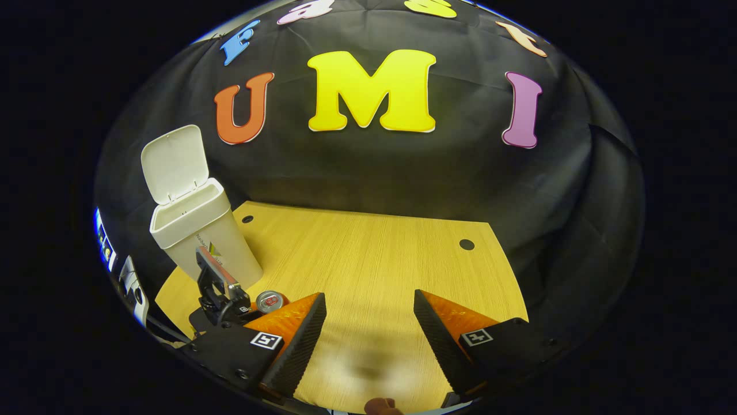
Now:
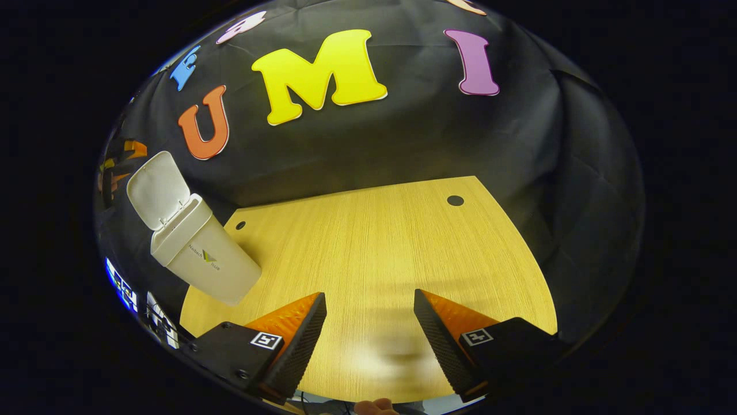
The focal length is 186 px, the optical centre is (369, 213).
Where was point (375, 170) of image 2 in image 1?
[399, 199]
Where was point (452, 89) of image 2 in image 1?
[495, 136]
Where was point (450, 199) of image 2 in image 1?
[462, 242]
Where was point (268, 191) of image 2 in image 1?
[286, 193]
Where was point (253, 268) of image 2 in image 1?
[255, 269]
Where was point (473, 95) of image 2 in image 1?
[511, 146]
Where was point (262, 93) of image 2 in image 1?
[311, 94]
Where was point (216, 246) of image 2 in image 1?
[224, 241]
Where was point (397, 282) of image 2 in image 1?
[401, 311]
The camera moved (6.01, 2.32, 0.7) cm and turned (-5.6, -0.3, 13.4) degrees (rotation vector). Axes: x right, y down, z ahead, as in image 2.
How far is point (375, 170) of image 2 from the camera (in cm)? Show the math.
In image 1: (399, 199)
Lens distortion: small
With the camera's turn undone = (399, 199) rotated by (5.6, 0.3, -13.4) degrees = (394, 174)
Disparity in x = 394 - 375 = 19 px
Pixels from centre = 394 - 369 = 25 px
Depth = (focal length * move right - pixels from centre * move ahead) / disparity = (186 * 6.01 - 25 * 0.7) / 19 = (1117.86 - 17.5) / 19 = 1100.36 / 19 = 57.9 cm
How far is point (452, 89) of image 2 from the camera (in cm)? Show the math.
In image 1: (495, 136)
Lens distortion: too large to triangulate
Depth: about 35.9 cm
